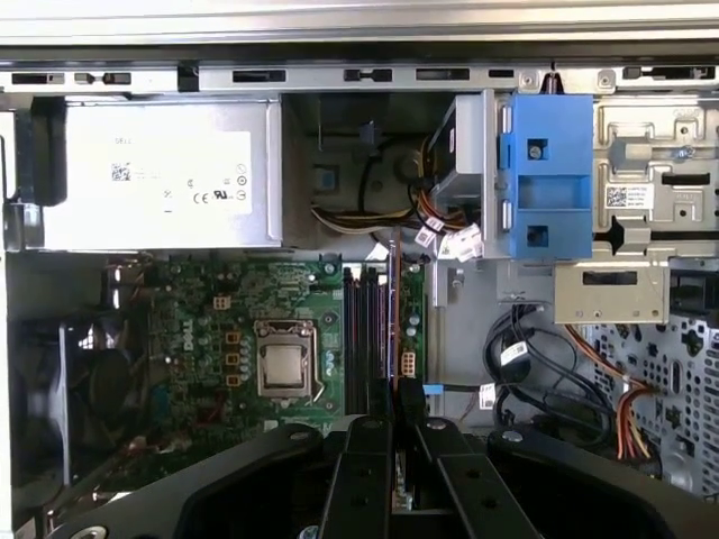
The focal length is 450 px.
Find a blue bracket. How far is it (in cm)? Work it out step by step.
Position in the image: (545, 154)
Edges: (545, 94), (545, 259)
Size in pixels = 259 - 94 = 165 px
Actual size ~ 8.2 cm
Distance = focal length * actual size / size in pixels = 450 * 8.2 / 165 = 22.4 cm
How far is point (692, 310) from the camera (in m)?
0.253
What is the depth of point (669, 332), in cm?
29.1
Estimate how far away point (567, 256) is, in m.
0.222
